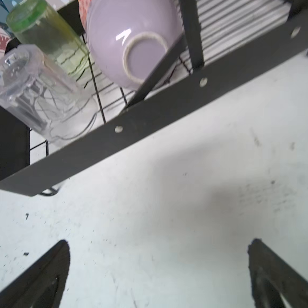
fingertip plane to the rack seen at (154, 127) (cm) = 13.0
